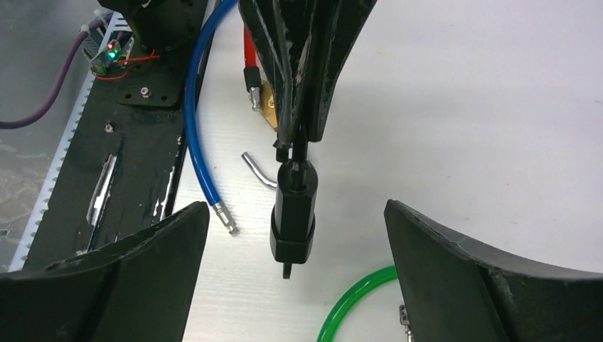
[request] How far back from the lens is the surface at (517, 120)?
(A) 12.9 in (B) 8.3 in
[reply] (A)
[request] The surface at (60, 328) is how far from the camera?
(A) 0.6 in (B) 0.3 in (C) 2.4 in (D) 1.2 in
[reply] (C)
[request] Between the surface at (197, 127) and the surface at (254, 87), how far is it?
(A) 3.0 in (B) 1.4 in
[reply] (A)
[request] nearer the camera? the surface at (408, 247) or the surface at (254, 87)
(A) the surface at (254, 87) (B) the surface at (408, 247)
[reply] (B)
